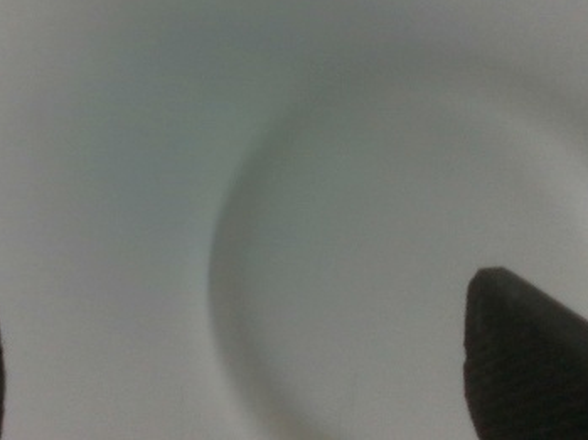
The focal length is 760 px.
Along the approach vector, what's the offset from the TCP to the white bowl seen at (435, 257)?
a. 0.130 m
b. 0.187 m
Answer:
b. 0.187 m
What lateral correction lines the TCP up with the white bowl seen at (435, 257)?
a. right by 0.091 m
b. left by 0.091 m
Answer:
a. right by 0.091 m
